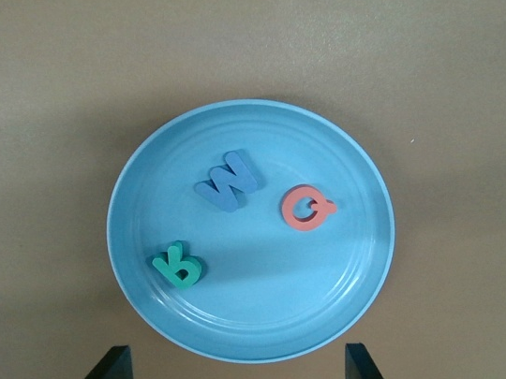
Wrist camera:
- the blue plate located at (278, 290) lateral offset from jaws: right by 2.4 centimetres
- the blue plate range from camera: 28.4 centimetres
